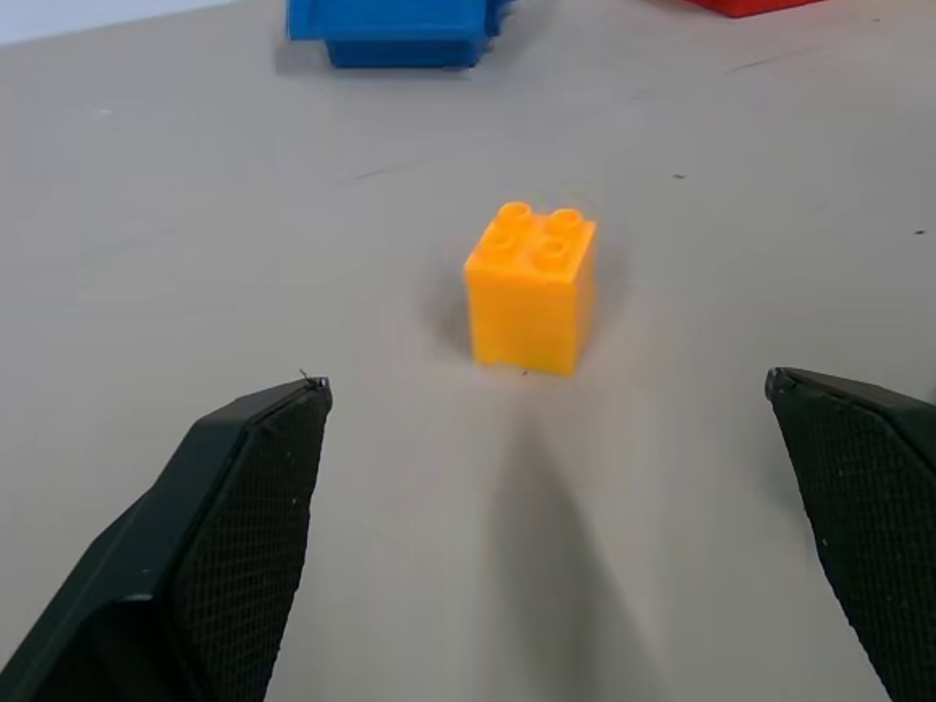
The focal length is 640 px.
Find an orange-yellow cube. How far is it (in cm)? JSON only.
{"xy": [532, 261], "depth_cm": 17.5}
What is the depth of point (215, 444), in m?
0.070
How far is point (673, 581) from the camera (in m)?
0.140
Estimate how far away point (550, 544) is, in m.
0.150
